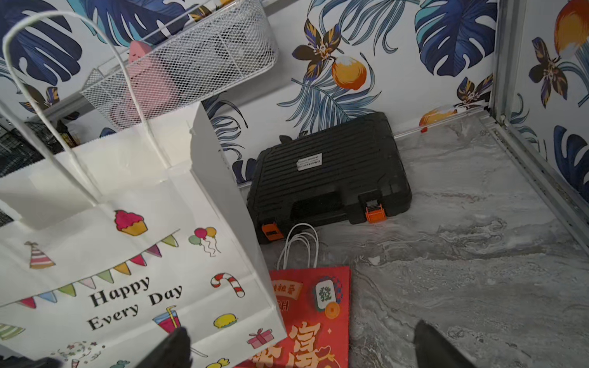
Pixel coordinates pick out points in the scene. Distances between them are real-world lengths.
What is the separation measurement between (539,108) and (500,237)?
25.2 cm

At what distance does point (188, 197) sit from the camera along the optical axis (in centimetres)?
20.6

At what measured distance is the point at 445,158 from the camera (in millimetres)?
589

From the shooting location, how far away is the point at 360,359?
38.8 cm

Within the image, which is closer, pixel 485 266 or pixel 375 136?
pixel 485 266

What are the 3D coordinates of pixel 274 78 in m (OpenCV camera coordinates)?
(-0.050, -0.248, 0.670)

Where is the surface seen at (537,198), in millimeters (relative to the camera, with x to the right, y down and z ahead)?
(430, 25, 441)

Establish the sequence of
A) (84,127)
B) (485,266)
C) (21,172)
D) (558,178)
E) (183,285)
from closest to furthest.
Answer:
(183,285) → (21,172) → (485,266) → (558,178) → (84,127)

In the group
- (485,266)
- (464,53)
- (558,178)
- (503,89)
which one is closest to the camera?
(485,266)

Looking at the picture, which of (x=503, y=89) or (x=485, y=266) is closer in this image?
(x=485, y=266)

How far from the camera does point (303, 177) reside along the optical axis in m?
0.625

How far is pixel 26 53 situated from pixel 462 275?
3.302ft

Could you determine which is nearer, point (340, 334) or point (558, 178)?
point (340, 334)

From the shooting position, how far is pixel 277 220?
0.574 meters

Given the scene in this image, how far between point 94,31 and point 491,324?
89.6 centimetres

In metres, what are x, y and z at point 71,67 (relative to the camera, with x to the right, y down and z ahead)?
(-0.528, -0.257, 0.649)

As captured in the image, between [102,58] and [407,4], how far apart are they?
0.689 m

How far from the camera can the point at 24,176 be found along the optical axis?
11.23 inches

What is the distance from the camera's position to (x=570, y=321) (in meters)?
0.318

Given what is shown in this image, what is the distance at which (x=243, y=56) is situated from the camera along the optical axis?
0.537 m

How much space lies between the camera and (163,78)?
0.547 m

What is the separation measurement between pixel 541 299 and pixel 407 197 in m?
0.232

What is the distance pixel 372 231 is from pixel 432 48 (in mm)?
420
